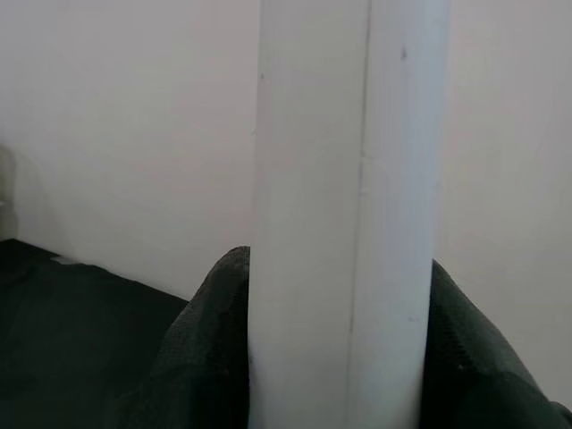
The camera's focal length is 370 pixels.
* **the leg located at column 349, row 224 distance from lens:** 0.060 m
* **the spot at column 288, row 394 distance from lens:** 0.063 m
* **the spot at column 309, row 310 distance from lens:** 0.060 m
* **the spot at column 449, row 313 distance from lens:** 0.065 m
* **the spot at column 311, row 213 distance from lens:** 0.061 m
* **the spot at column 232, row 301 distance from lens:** 0.069 m
